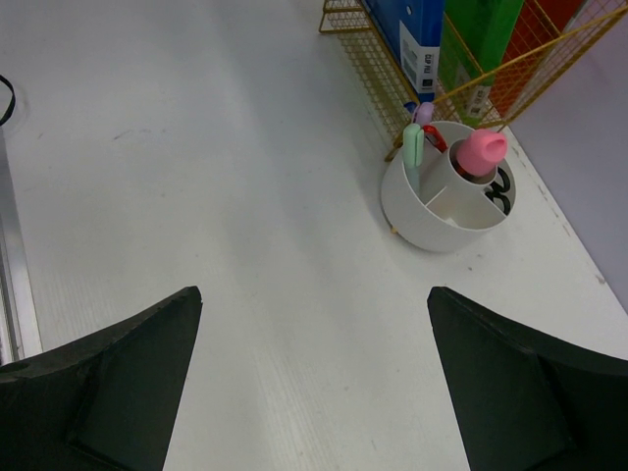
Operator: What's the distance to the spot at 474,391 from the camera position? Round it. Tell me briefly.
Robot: Roughly 11 centimeters from the viewpoint.
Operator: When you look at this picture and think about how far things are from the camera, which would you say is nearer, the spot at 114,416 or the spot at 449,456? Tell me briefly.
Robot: The spot at 114,416 is in front.
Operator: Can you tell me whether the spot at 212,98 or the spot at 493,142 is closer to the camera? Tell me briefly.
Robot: Should be the spot at 493,142.
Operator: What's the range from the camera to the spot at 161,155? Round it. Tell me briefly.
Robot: Close to 47 centimeters.
